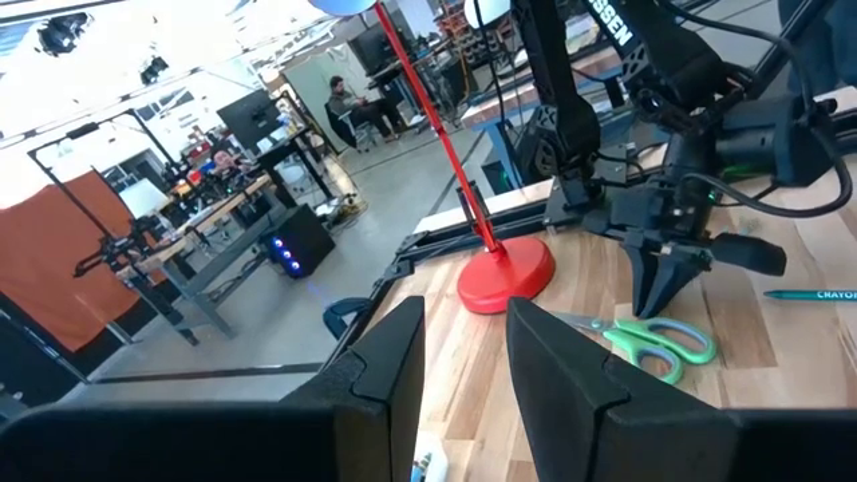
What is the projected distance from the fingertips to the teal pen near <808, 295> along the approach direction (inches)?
approximately 10.3 inches
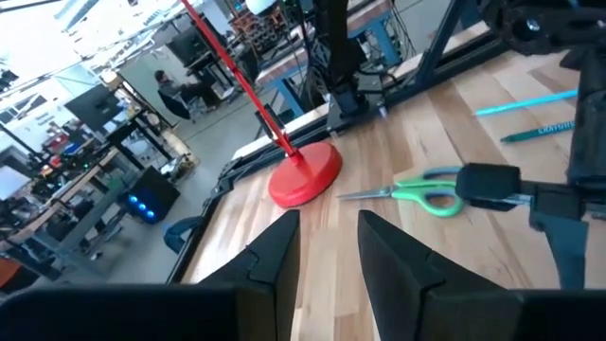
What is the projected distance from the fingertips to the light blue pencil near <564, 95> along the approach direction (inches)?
approximately 11.6 inches
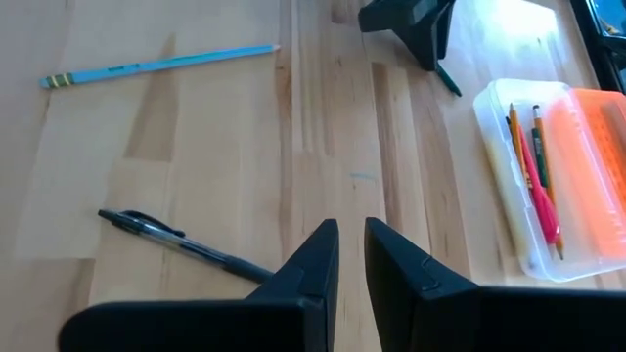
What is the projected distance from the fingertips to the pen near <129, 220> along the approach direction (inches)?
approximately 3.5 inches
